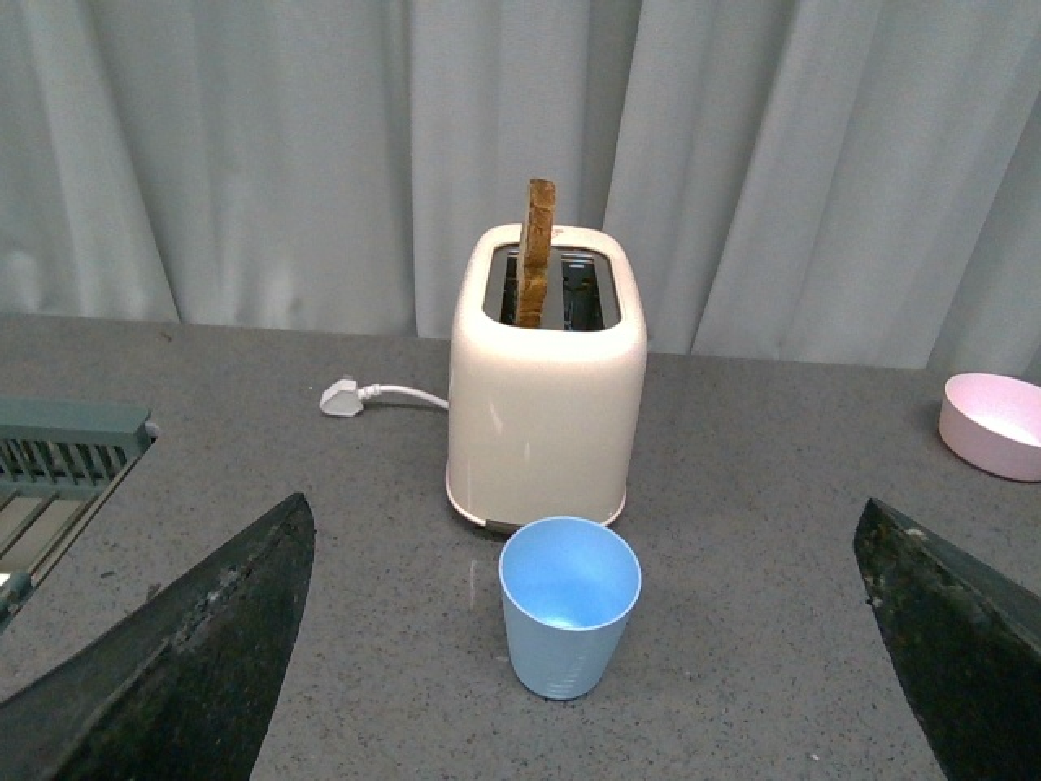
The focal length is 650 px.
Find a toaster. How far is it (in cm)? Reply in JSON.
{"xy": [545, 392], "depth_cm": 40.5}
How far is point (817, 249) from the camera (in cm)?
65.3
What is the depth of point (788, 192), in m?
0.608
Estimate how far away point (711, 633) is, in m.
0.422
